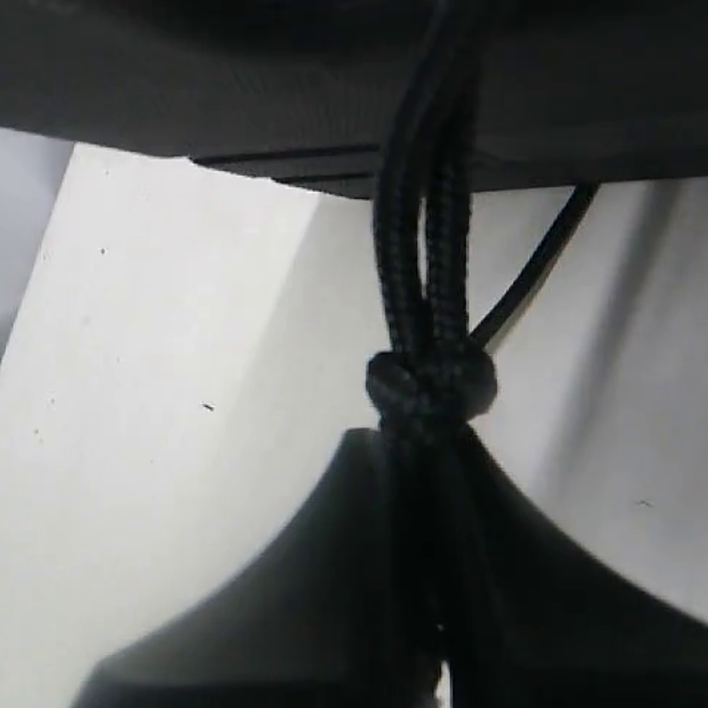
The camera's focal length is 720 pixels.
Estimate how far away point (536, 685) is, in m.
0.051
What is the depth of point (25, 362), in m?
0.355
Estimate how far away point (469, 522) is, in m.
0.084
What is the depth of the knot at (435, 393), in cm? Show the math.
Physical size ≈ 2.1 cm
Opposite edges: (370, 399), (496, 388)
Size in the image = √((496 − 370)² + (399 − 388)²) = 126 px
Distance = focal length × physical size / size in the image = 720 × 2.1 / 126 = 12.0 cm
